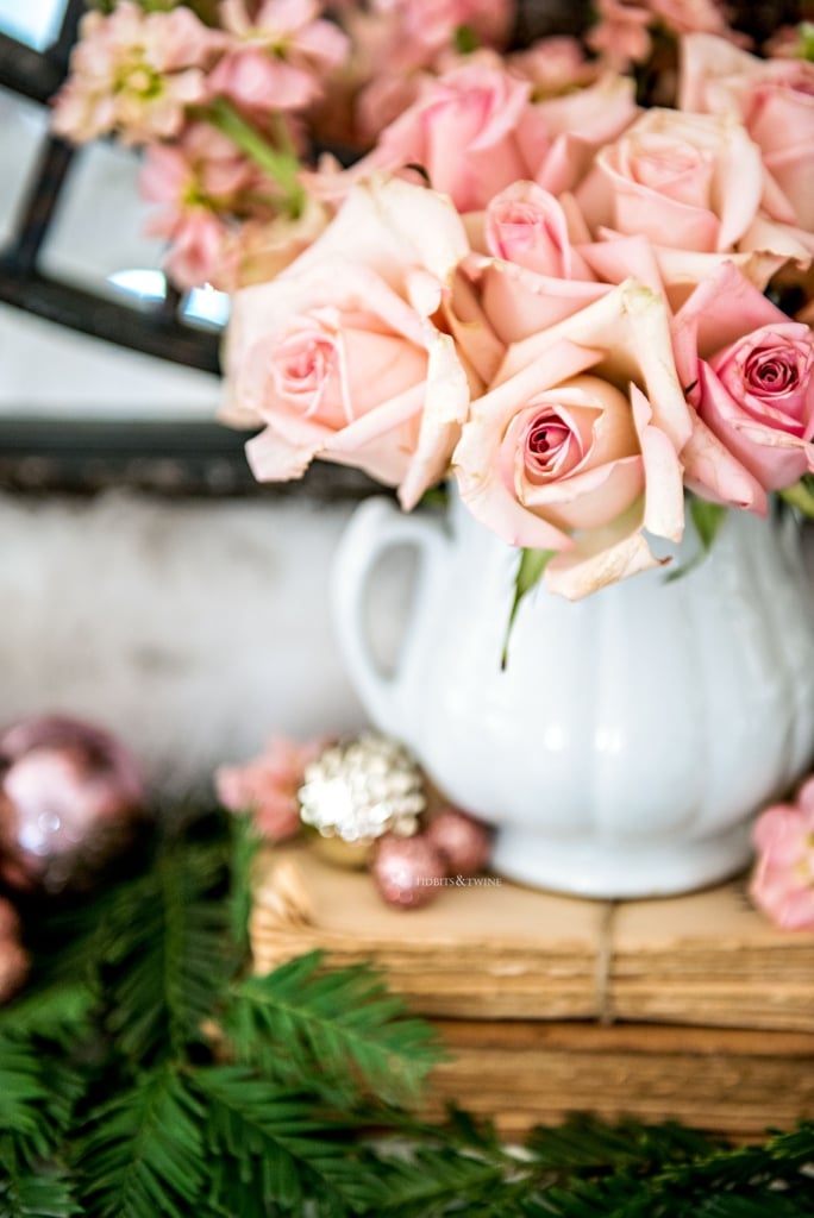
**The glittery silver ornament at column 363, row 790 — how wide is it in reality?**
Approximately 4 centimetres.

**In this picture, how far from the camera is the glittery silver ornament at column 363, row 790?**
Roughly 60 centimetres from the viewpoint.

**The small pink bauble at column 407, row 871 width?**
About 3 centimetres across.

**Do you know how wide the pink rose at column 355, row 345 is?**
I'd say 9 centimetres.

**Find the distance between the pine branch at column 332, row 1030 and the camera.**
Somewhere near 53 centimetres.

